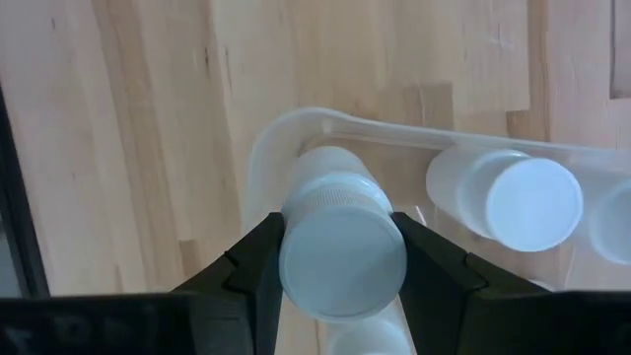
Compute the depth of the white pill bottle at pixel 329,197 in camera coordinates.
8.8 cm
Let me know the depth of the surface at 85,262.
21.8 cm
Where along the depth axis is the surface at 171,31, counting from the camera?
18.6 cm
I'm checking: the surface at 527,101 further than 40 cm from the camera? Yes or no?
No
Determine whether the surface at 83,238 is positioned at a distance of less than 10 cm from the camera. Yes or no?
No
